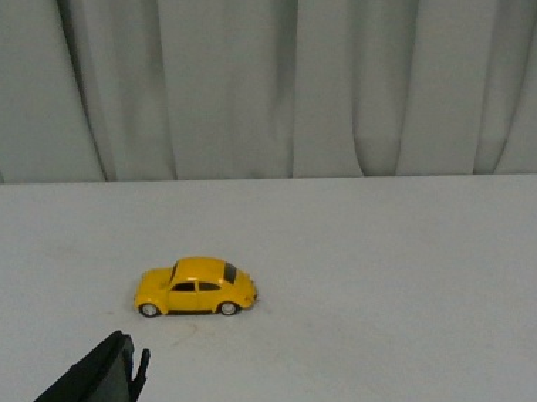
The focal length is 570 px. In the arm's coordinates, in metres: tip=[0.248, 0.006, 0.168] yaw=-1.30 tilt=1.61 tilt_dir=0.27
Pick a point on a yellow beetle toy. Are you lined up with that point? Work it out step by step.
Yellow beetle toy: pixel (198, 287)
Spot straight below the gripper: below the picture
Gap right in the picture ≈ -0.089 m
Gap up in the picture ≈ 0.302 m
Picture right, in the arm's axes = (cos(yaw), sin(yaw)) = (cos(-1.30), sin(-1.30)) = (0.267, -0.964)
Picture up, in the arm's axes = (-sin(yaw), cos(yaw)) = (0.964, 0.267)
Move = gap right × picture right + gap up × picture up = -0.089 × (0.267, -0.964) + 0.302 × (0.964, 0.267) = (0.267, 0.166) m
Goal = tip + move = (0.248, 0.006) + (0.267, 0.166) = (0.515, 0.172) m
Length of the move = √(0.267² + 0.166²) = 0.314 m
Lined up (within 0.02 m)? 0.314 ≥ 0.02, so no
